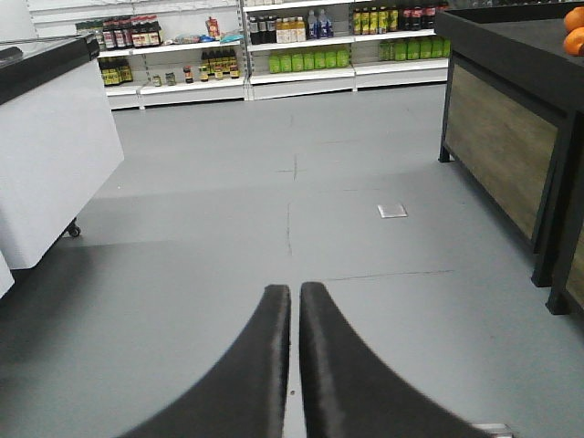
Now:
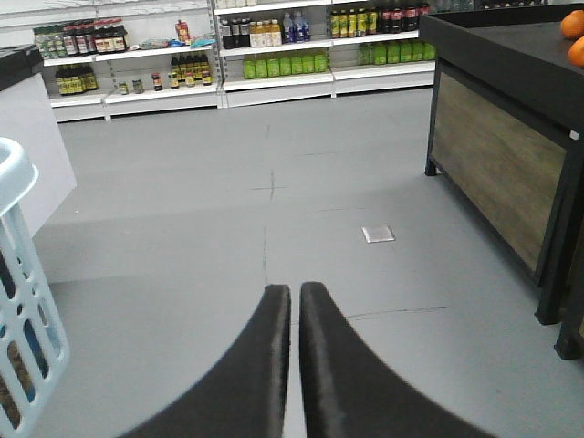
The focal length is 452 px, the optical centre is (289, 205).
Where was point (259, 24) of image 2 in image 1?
[285, 21]
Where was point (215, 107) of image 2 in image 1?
[242, 99]
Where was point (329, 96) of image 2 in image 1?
[351, 90]
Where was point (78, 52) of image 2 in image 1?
[116, 46]
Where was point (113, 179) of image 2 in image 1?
[149, 161]
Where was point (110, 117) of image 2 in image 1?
[145, 107]
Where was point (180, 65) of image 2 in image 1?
[209, 59]
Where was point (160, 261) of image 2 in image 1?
[194, 230]
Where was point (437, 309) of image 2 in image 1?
[442, 273]
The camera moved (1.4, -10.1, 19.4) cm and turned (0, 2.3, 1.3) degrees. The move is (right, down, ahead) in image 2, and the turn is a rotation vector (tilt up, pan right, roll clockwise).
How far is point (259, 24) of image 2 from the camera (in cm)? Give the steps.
Match in image 1: (285, 21)
Lens distortion: small
Corrected for the turn = (285, 21) rotated by (0, -2.3, -1.3) degrees = (263, 21)
Disparity in x = 263 − 259 = 4 px, too small to triangulate
Depth ≈ 360.0 cm
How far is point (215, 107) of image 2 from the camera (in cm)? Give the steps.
Match in image 1: (242, 99)
Lens distortion: small
Corrected for the turn = (242, 99) rotated by (0, -2.3, -1.3) degrees = (221, 100)
Disparity in y = 100 − 107 = -7 px, too small to triangulate
Depth ≈ 379.8 cm
